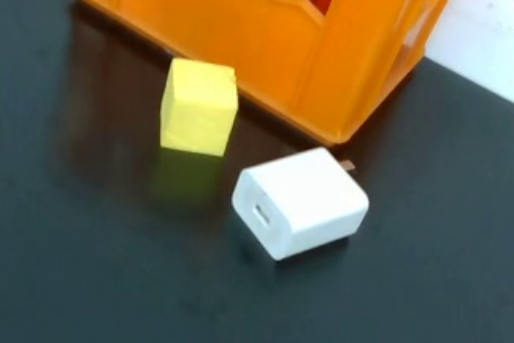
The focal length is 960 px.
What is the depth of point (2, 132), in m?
0.49
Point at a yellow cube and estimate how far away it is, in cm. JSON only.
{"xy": [200, 92], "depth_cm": 49.6}
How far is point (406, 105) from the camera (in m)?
0.58
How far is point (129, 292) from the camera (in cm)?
44.5
